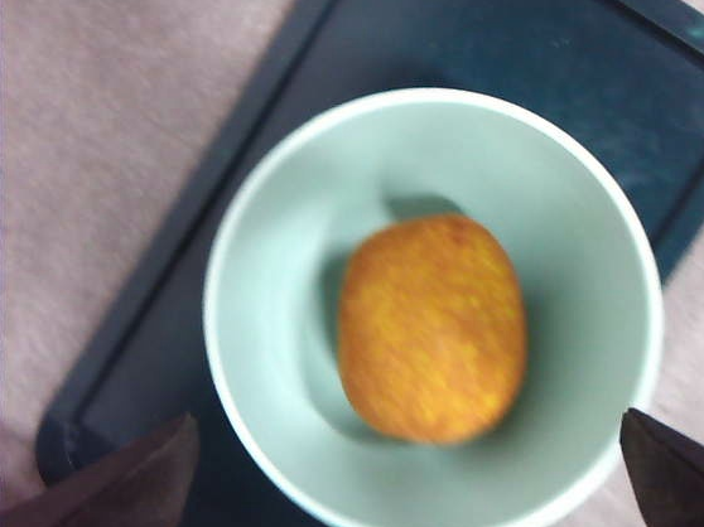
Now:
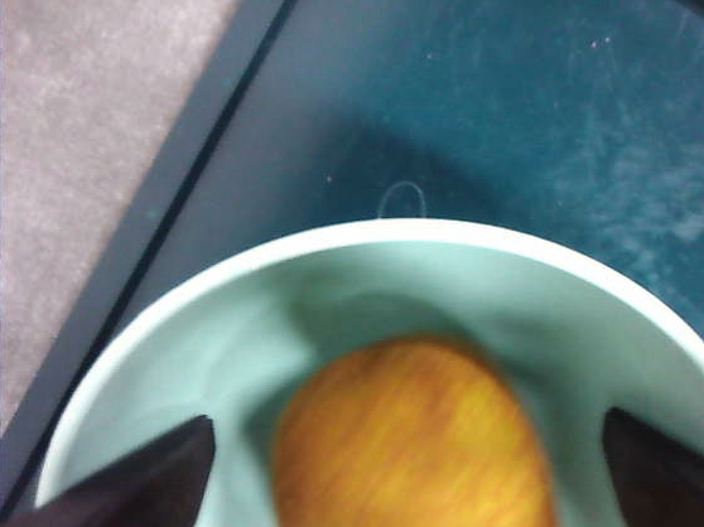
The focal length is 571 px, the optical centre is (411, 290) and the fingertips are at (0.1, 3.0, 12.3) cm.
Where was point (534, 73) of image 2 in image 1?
[512, 61]
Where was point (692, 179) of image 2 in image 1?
[622, 146]
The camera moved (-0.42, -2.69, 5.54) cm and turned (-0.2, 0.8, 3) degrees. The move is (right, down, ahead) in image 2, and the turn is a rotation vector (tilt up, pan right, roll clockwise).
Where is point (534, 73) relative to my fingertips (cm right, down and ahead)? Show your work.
Match in image 1: (512, 61)
Lens distortion: small
Corrected for the turn = (512, 61) rotated by (0.2, -0.8, -3) degrees = (492, 54)
Parallax in x = 492 - 534 = -42 px
Pixels from centre = 492 - 411 = 81 px
Depth = (focal length * move right - pixels from centre * move ahead) / parallax = (571 * (-0.42) - 81 * 5.54) / (-42) = (-239.82 - 448.74) / (-42) = -688.56 / (-42) = 16.4 cm
Right of the camera = (x - centre x) * depth / focal length = (534 - 411) * 16.4 / 571 = 3.5 cm
Down from the camera = (y - centre y) * depth / focal length = (73 - 290) * 16.4 / 571 = -6.2 cm
Offset = (right, down, depth) - fingertips = (3.5, -6.2, 16.4) - (0.1, 3.0, 12.3) = (3.4, -9.2, 4.1) cm
Between the fingers? no
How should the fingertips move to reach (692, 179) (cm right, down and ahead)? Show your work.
Match in image 1: (622, 146)
Lens distortion: small
Corrected for the turn = (622, 146) rotated by (0.2, -0.8, -3) degrees = (605, 134)
Parallax in x = 605 - 692 = -87 px
Pixels from centre = 605 - 411 = 194 px
Depth = (focal length * move right - pixels from centre * move ahead) / parallax = (571 * (-0.42) - 194 * 5.54) / (-87) = (-239.82 - 1074.76) / (-87) = -1314.58 / (-87) = 15.1 cm
Right of the camera = (x - centre x) * depth / focal length = (692 - 411) * 15.1 / 571 = 7.4 cm
Down from the camera = (y - centre y) * depth / focal length = (179 - 290) * 15.1 / 571 = -2.9 cm
Offset = (right, down, depth) - fingertips = (7.4, -2.9, 15.1) - (0.1, 3.0, 12.3) = (7.3, -5.9, 2.8) cm
Between the fingers? no
